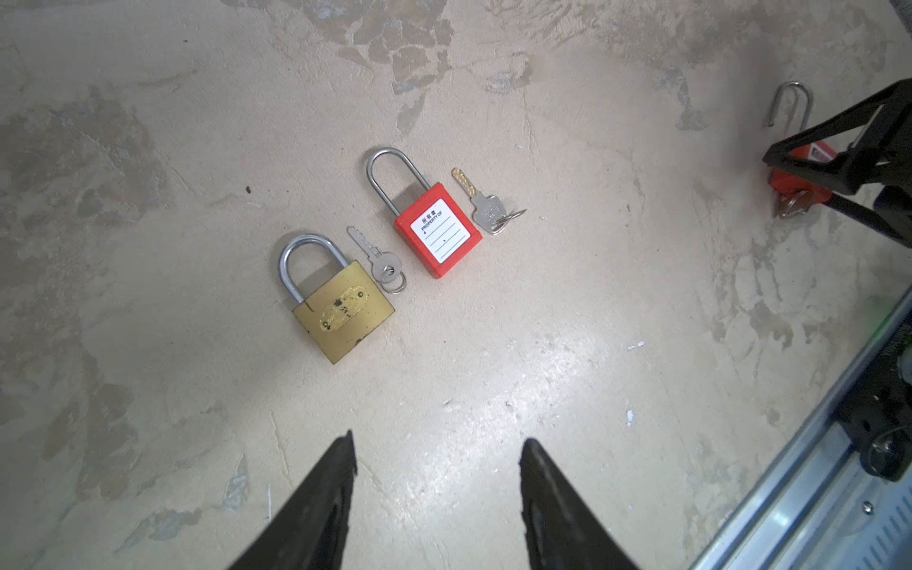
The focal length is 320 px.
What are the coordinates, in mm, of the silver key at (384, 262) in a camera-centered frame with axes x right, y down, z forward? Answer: -35, -8, 214
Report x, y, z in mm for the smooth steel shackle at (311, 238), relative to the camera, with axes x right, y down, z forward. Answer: -79, -22, 202
